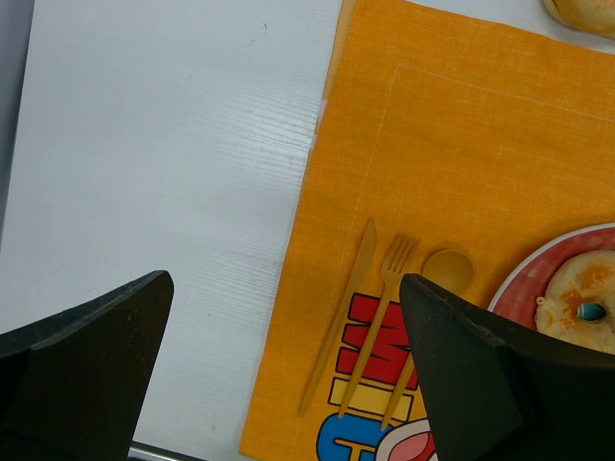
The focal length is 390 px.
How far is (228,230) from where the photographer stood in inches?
13.28

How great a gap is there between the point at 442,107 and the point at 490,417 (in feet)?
0.926

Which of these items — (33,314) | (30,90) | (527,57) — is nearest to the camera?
(527,57)

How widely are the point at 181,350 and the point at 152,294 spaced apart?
24.7 cm

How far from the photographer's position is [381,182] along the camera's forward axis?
1.066ft

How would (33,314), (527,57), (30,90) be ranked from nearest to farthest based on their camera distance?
(527,57) < (30,90) < (33,314)

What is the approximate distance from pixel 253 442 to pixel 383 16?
0.388 metres

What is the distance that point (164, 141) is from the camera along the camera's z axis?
331 mm

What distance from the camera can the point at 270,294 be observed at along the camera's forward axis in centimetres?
34.1

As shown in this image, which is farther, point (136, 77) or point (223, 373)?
point (223, 373)

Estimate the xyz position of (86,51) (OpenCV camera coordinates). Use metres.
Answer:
(-0.188, -0.153, 0.326)

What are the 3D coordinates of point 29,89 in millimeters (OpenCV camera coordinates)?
(-243, -123, 331)

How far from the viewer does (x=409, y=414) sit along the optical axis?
13.67 inches

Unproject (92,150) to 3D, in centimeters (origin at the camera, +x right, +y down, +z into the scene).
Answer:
(-18.8, -7.0, 33.5)

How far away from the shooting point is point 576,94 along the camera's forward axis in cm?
31.0

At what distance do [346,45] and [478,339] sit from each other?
288 millimetres

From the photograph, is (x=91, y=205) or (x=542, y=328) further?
(x=91, y=205)

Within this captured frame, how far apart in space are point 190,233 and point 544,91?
31.5 cm

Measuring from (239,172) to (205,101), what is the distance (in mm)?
66

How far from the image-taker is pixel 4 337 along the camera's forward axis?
0.257 ft

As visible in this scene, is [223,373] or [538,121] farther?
[223,373]

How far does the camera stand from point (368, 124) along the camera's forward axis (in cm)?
32.1

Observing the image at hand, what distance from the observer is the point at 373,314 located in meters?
0.337
